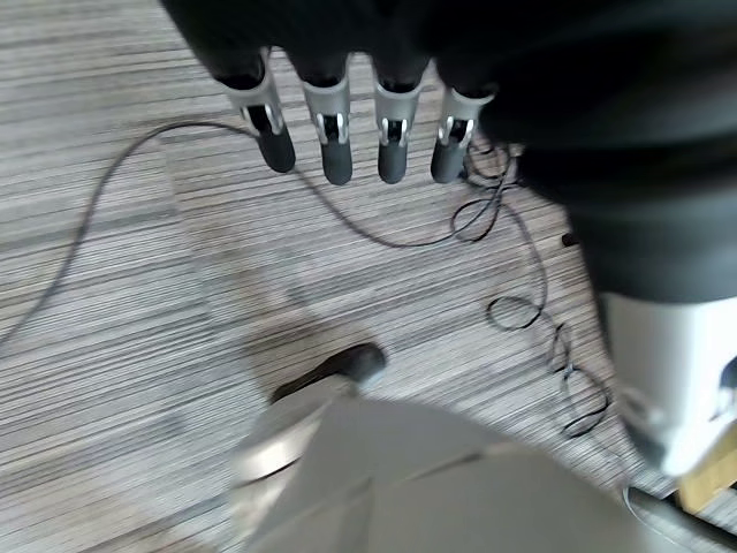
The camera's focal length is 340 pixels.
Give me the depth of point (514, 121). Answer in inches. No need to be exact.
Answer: 3
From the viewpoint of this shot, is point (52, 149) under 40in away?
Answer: Yes
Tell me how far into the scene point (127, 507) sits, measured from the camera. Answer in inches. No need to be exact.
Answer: 17
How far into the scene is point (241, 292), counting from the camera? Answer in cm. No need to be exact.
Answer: 47
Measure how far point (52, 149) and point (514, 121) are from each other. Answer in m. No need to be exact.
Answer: 0.56
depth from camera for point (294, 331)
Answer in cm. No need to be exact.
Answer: 49
